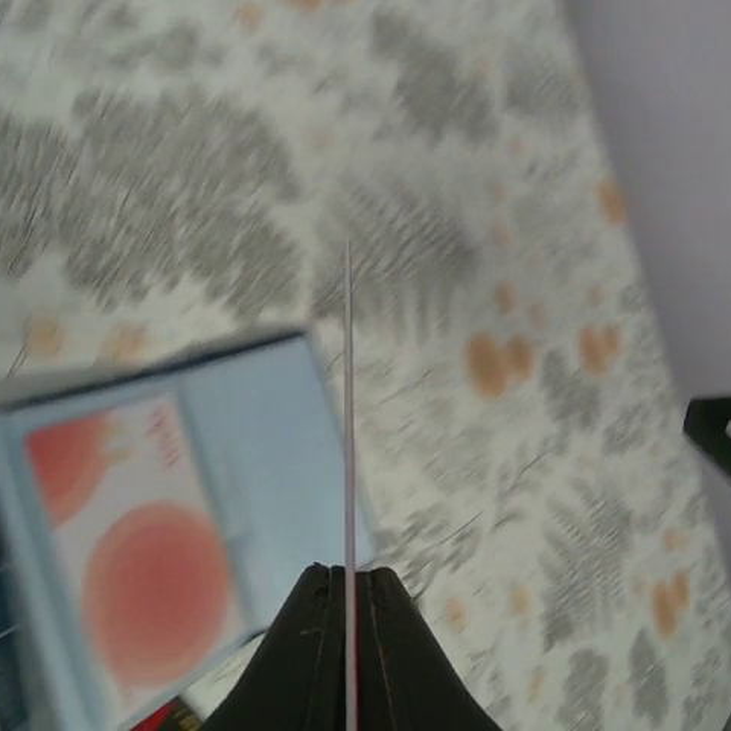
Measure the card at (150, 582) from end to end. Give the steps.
True size ≈ 8.7 cm
Edge pixels: (95, 414), (184, 682)
Apparent size = √((184 − 95)² + (682 − 414)²) = 282 px
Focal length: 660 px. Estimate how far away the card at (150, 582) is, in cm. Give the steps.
Distance from the camera = focal length × true size ÷ apparent size = 660 × 8.7 ÷ 282 = 20.4 cm
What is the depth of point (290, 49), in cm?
32.8
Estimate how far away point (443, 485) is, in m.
0.34
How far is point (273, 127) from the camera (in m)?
0.31
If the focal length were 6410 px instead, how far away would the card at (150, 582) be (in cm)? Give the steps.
Distance from the camera = focal length × true size ÷ apparent size = 6410 × 8.7 ÷ 282 = 197.8 cm
